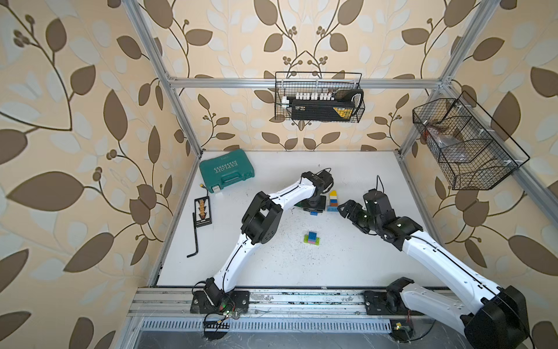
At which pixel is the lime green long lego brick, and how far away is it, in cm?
(317, 242), 89.4 cm
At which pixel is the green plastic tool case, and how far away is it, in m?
(220, 172), 1.073 m
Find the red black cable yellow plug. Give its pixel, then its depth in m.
(207, 195), 1.036 m
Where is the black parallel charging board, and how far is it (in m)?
(204, 211), 0.970 m
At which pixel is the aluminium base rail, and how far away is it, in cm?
(309, 310), 74.4 cm
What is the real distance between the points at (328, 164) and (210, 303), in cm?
82.4
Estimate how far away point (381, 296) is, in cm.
75.8
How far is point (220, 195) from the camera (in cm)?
105.4
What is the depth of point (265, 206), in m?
0.636
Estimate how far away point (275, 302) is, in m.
0.767
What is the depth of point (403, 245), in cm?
55.0
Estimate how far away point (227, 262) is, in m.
0.640
